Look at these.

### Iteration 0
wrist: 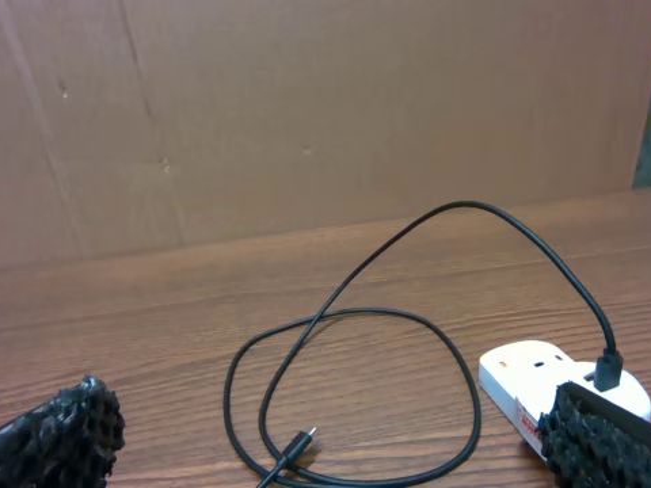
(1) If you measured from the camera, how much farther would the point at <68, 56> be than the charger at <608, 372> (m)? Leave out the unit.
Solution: 0.306

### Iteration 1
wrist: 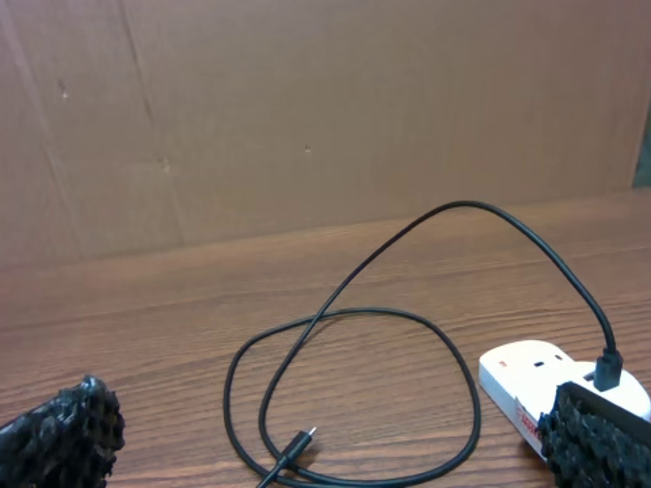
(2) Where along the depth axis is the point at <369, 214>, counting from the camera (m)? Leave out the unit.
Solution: 0.639
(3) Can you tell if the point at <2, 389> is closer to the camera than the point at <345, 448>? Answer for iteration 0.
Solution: Nope
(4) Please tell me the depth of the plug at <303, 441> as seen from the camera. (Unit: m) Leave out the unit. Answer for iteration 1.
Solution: 0.289

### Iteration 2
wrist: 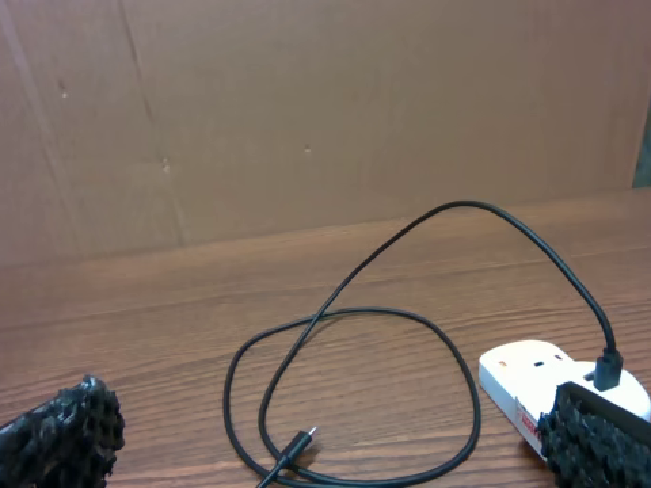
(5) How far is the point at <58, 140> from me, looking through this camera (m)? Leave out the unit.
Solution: 0.580
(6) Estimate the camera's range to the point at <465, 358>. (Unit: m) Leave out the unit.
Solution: 0.361
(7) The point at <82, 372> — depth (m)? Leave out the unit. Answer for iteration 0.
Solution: 0.410
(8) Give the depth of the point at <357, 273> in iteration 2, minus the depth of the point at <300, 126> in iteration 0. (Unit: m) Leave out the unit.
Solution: -0.101

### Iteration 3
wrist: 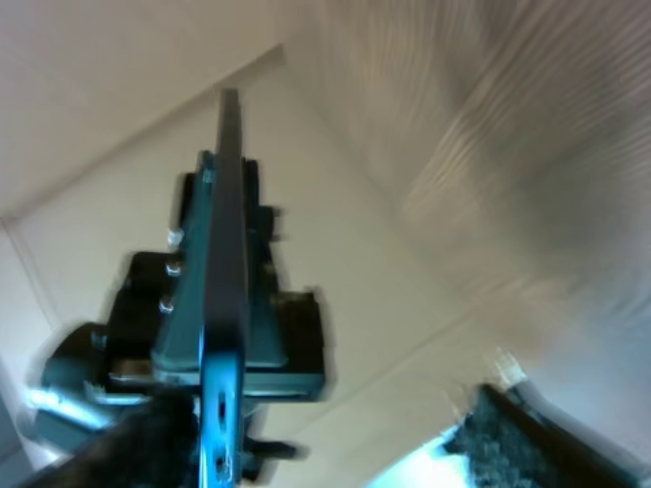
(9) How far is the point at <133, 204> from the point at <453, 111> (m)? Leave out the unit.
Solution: 0.711

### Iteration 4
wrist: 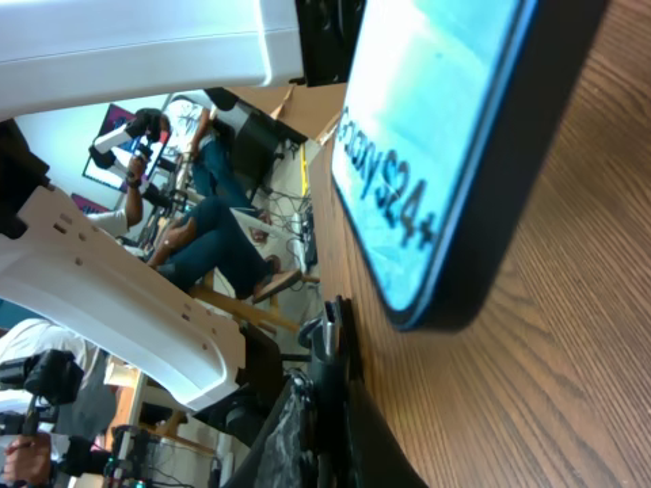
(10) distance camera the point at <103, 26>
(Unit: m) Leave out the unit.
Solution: 0.184
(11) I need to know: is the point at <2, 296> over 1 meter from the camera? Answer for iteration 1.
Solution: Nope

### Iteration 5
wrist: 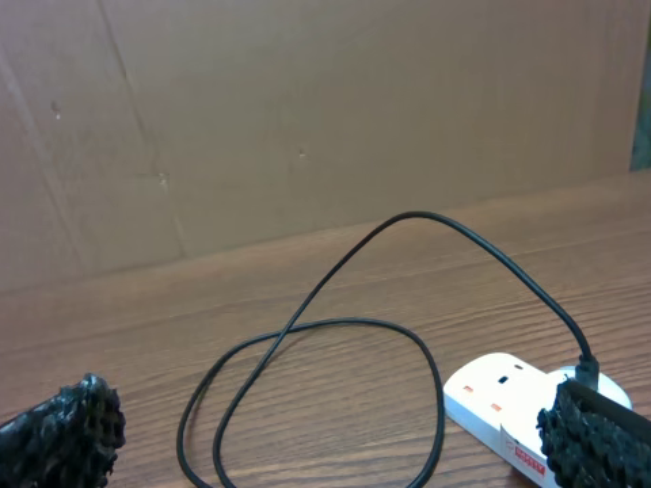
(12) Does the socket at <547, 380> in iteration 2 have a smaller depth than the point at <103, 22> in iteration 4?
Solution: Nope
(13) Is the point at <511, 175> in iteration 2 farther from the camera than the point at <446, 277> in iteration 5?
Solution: Yep
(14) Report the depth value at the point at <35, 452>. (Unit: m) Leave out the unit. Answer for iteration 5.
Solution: 0.070
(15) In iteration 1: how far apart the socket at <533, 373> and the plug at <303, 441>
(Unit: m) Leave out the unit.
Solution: 0.166
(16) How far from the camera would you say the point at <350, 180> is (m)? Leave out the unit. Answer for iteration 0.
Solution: 0.617
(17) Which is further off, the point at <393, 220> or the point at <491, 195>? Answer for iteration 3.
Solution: point at <393, 220>
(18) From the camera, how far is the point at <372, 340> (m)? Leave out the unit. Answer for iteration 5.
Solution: 0.402
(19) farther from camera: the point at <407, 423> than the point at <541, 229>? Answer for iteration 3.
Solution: Yep
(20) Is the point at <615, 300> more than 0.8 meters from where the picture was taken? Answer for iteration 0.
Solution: Nope
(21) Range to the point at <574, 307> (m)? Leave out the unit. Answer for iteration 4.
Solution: 0.306
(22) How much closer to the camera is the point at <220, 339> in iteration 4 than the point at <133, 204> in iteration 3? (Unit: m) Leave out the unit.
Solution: 0.527
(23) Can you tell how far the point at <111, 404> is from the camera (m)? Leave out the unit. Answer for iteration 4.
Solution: 1.615
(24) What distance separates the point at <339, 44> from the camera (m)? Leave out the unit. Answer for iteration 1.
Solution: 0.543
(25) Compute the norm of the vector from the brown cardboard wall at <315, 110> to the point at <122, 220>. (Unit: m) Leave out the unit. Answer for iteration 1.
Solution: 0.312
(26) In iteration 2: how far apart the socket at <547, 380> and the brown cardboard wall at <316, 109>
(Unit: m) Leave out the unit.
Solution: 0.425
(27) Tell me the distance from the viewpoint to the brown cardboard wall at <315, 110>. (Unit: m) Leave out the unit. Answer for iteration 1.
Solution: 0.576
